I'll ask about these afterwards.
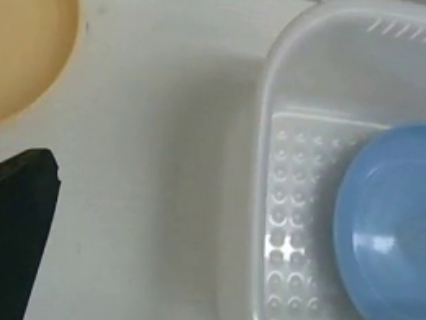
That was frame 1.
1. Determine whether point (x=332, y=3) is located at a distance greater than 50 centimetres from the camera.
no
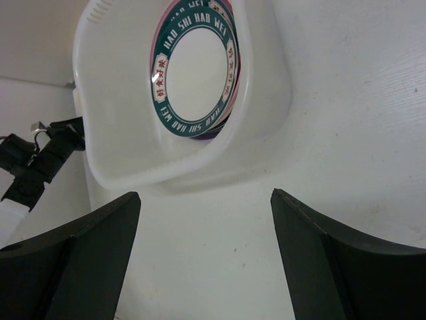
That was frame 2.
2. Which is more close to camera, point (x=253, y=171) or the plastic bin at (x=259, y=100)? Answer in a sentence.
Between the plastic bin at (x=259, y=100) and point (x=253, y=171), the nearer to the camera turns out to be the plastic bin at (x=259, y=100).
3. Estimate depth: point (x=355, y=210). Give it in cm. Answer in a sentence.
The scene depth at point (x=355, y=210) is 30.9 centimetres.
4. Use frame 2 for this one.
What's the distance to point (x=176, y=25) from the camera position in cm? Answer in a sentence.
Point (x=176, y=25) sits 40.0 centimetres from the camera.
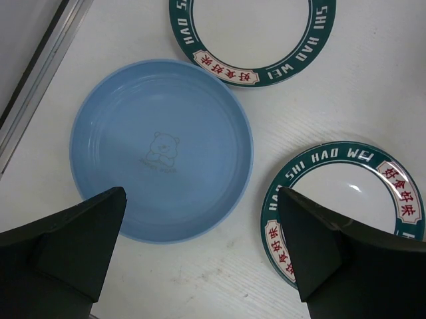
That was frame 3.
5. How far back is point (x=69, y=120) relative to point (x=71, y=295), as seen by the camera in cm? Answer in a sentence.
Subtracting the depth of point (x=71, y=295) from that of point (x=69, y=120) gives 21.4 centimetres.
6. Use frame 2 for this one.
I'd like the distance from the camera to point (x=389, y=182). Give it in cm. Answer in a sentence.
The image puts point (x=389, y=182) at a depth of 28.4 centimetres.
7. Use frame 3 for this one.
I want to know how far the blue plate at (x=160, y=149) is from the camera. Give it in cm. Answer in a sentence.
Looking through the camera, the blue plate at (x=160, y=149) is about 30.0 centimetres away.
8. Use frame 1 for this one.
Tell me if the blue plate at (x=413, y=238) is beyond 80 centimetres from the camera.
no
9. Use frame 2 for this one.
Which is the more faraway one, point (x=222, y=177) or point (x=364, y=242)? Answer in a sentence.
For point (x=222, y=177) versus point (x=364, y=242), the deeper object is point (x=222, y=177).
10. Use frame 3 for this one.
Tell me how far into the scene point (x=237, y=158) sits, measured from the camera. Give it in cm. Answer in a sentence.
The z-distance from the camera to point (x=237, y=158) is 29.3 centimetres.
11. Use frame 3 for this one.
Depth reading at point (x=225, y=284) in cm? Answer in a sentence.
The distance between the lens and point (x=225, y=284) is 30.6 centimetres.
